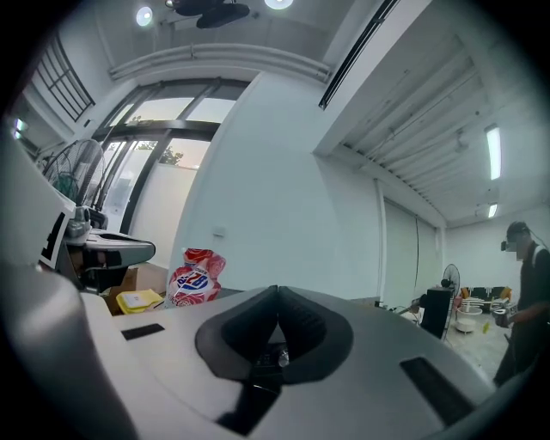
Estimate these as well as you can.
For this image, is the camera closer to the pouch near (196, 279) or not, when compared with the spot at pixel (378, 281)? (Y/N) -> Y
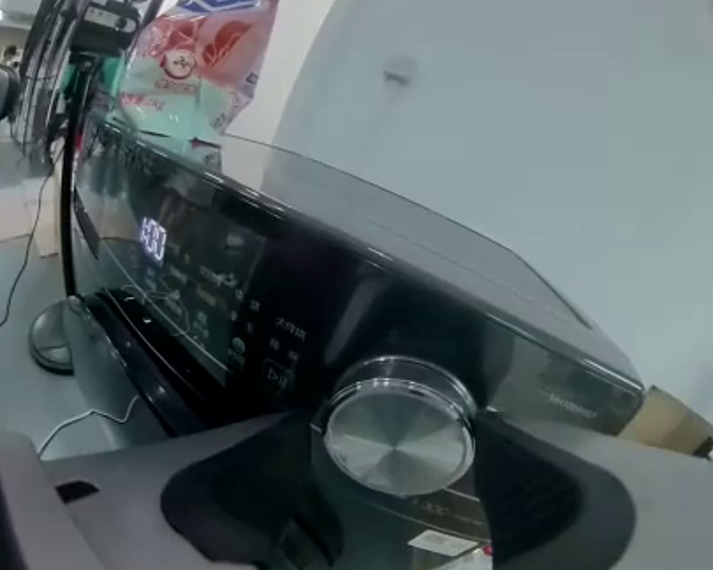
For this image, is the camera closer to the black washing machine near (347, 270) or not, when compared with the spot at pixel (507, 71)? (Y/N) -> Y
